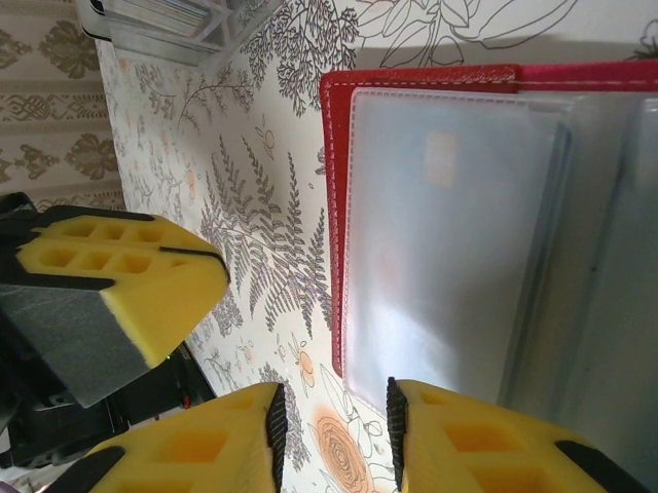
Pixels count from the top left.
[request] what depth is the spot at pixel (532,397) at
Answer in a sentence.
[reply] Its depth is about 3.3 inches.
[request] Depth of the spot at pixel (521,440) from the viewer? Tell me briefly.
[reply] Depth: 2.5 inches.
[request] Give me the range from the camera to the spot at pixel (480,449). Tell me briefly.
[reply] Maybe 2.8 inches.
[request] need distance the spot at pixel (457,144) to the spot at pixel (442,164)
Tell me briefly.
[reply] Just about 0.2 inches.
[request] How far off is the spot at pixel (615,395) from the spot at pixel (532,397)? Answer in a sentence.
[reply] It comes to 0.6 inches.
